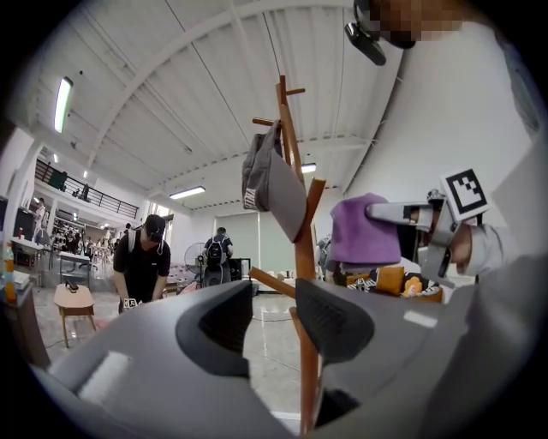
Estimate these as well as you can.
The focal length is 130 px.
**The spot at pixel column 174, row 181 closer than the cloth at column 364, row 229? Answer yes or no.**
No

**depth of the pole at column 302, row 256
(in cm) Roughly is fine. Digits only.**
20

**Give me the range from the camera to the spot at pixel column 211, row 159. (in cm) Roughly is fine. Digits only.**
222

**What's the distance from my viewpoint to the spot at pixel column 198, row 267? (in cm) Roughly is fine. Digits only.**
280

**depth of the spot at pixel column 384, row 202
(in cm) Roughly is fine. Digits only.**
19

**Given 600 cm, is the spot at pixel column 229, row 211 nearer the camera than that? Answer yes or no.**
Yes

